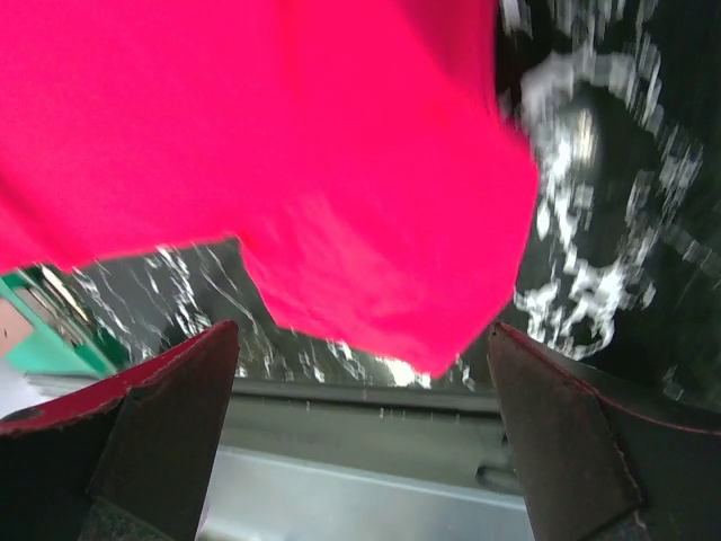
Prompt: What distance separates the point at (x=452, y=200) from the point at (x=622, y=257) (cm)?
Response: 9.3 centimetres

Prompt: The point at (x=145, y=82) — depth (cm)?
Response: 26.4 centimetres

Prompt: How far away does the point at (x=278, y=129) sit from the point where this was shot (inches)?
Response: 9.9 inches

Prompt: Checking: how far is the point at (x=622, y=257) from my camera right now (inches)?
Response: 9.0 inches

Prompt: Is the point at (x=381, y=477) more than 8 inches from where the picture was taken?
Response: yep

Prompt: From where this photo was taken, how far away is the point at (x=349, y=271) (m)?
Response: 0.302 metres

